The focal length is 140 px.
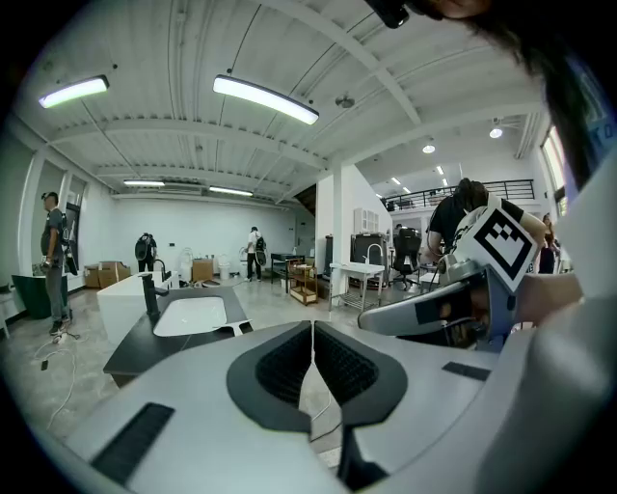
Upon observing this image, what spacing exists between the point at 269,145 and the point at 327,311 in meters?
3.026

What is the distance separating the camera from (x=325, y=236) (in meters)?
3.434

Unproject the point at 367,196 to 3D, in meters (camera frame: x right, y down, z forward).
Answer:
(1.864, -1.732, 4.463)

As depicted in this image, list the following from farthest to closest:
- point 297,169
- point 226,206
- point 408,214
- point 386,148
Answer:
point 408,214 → point 226,206 → point 297,169 → point 386,148

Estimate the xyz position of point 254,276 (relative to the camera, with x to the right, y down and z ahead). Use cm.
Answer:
(-174.7, 85.6, 436.3)

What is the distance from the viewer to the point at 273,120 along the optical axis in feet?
5.693

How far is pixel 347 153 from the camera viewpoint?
237.4 cm

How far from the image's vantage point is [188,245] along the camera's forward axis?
3805 mm

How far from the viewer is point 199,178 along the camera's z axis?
114.83 inches

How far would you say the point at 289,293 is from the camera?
10.427 feet

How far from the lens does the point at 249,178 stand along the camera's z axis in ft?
11.760

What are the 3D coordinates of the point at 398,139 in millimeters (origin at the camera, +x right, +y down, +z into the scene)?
(1274, -1597, 1640)

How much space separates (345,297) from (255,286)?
2355mm

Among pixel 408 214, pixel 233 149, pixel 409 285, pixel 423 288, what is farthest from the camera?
pixel 408 214

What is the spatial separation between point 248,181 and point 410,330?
14.348 feet

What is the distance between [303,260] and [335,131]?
2.711 m

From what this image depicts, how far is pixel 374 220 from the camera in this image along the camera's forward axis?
4.421m

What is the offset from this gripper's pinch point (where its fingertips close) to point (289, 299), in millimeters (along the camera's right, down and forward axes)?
(-433, 963, 2722)

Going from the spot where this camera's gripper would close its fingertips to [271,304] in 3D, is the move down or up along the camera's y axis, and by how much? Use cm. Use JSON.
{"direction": "down", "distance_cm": 96.0}

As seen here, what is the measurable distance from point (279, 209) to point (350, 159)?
3.510m

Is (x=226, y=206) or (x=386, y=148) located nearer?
(x=386, y=148)

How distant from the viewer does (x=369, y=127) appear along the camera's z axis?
1813mm

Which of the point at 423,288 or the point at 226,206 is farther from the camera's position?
the point at 226,206

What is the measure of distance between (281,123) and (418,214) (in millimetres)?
6271

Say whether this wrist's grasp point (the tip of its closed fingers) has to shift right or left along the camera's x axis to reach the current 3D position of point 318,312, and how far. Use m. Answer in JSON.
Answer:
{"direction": "right", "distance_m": 0.120}

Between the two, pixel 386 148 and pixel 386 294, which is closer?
pixel 386 148

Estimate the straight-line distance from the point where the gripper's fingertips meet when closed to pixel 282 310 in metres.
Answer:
2.478
